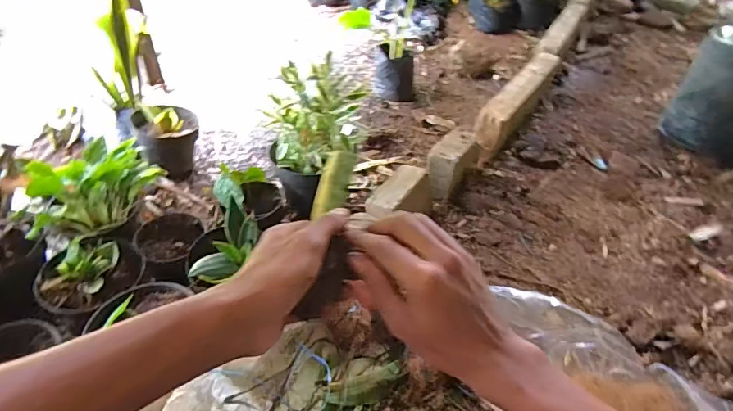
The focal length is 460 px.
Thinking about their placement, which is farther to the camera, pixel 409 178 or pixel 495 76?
pixel 495 76

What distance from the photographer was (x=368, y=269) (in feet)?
1.11

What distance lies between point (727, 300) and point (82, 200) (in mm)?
1402

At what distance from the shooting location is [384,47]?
1.65 meters

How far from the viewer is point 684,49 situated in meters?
1.98

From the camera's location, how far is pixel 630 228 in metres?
1.22

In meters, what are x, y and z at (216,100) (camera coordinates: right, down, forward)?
(-0.571, -0.402, 1.770)

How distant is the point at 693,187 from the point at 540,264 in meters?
0.68

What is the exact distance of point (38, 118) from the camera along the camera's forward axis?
116.9cm

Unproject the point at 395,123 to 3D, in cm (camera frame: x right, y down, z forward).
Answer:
(10.1, -28.7, 161.5)

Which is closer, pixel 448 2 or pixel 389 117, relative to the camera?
pixel 389 117

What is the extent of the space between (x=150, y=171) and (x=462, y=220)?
2.470 feet

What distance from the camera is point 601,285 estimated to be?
1070 mm

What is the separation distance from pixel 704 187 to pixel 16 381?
65.43 inches

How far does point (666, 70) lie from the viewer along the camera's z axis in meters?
1.91

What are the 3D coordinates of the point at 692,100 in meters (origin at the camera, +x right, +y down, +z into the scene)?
(1.007, -0.325, 1.433)

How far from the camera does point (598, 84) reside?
1882 mm

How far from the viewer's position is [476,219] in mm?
1203

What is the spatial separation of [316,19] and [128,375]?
7.799 ft

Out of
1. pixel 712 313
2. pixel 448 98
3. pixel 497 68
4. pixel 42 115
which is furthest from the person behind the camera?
pixel 497 68

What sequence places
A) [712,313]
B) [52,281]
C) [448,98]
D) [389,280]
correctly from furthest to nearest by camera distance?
[448,98] > [712,313] > [52,281] > [389,280]

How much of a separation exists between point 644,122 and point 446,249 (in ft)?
5.35

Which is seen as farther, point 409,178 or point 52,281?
point 409,178
